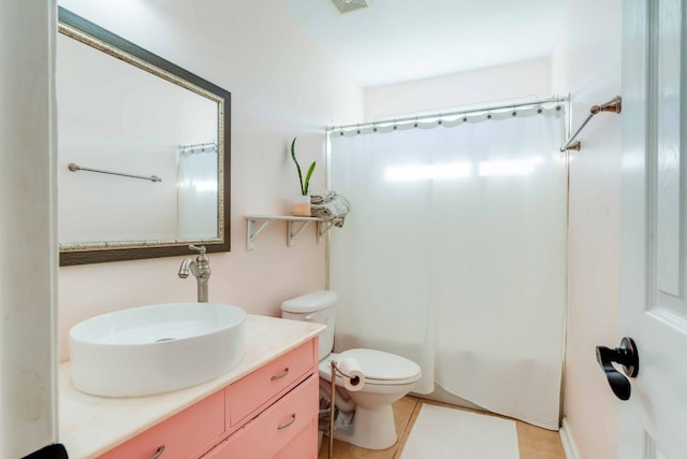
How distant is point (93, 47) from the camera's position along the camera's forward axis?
99 centimetres

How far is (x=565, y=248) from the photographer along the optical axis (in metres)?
1.86

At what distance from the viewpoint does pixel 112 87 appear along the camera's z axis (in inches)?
41.0

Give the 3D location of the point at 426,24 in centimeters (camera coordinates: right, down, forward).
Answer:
(52, -127, 203)

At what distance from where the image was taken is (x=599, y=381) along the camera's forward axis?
4.06 feet

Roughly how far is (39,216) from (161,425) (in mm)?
518

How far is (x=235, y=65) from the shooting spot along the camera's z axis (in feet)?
5.03

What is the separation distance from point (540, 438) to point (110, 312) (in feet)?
7.19

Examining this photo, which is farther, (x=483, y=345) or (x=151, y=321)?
(x=483, y=345)

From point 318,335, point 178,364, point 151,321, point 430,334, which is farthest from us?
point 430,334

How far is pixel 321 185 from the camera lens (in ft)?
7.73

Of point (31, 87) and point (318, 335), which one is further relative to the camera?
point (318, 335)

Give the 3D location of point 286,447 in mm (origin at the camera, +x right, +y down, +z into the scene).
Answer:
(-192, 727, 1091)

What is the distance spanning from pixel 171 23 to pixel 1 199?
1.12 meters

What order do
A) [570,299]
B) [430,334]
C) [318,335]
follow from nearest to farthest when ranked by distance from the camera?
[318,335], [570,299], [430,334]

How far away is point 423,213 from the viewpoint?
2162mm

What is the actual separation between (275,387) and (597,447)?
126 cm

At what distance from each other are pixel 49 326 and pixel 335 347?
6.88 feet

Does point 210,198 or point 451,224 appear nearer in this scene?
point 210,198

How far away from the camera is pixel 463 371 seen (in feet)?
6.87

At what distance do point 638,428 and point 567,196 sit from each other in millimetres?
1580

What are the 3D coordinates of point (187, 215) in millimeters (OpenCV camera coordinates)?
(-622, -56, 1301)

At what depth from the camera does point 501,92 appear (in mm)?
2545
